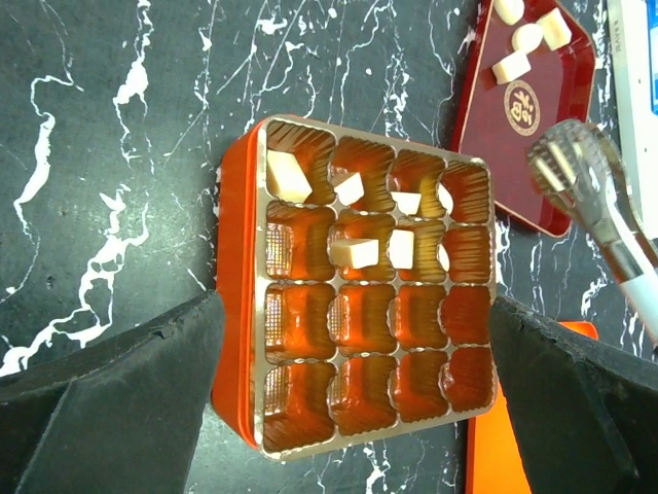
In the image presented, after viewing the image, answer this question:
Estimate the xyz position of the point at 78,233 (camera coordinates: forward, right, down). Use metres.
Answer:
(0.246, -0.133, -0.007)

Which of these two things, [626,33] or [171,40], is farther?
[626,33]

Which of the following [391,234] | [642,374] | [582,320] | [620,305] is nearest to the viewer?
[642,374]

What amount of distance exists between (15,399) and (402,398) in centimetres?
27.6

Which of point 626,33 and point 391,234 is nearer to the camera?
point 391,234

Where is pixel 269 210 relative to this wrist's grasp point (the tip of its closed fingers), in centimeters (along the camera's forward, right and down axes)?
(10.6, -4.2, -4.0)

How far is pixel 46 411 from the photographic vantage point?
6.8 cm

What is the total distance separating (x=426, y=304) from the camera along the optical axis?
1.001ft

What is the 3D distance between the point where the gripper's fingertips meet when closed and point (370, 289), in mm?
142

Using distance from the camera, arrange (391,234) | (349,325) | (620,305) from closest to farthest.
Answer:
(391,234)
(349,325)
(620,305)

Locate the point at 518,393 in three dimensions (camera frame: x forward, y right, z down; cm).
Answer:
(11.7, 5.2, 4.0)

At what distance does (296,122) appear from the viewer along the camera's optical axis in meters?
0.24

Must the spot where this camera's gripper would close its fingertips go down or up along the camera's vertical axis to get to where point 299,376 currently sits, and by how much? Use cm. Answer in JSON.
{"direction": "down", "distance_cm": 6.0}

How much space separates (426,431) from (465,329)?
0.10m

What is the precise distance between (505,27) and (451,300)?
0.28m

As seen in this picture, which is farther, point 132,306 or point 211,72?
point 211,72

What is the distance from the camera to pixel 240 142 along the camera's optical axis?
10.06 inches

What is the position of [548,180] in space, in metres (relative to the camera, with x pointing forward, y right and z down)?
(0.286, 0.147, -0.044)

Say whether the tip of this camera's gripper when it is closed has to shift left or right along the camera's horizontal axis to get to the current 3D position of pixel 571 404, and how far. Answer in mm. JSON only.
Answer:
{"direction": "right", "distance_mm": 41}

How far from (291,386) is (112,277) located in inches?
4.80

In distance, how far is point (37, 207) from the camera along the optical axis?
0.780 ft

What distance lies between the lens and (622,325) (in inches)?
20.02

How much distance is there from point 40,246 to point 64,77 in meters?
0.09

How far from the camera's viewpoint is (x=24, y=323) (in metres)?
0.23

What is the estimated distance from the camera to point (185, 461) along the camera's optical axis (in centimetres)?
12.1

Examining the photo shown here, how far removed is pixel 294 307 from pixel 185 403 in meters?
0.16

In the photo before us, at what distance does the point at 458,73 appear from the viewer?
39.2 centimetres
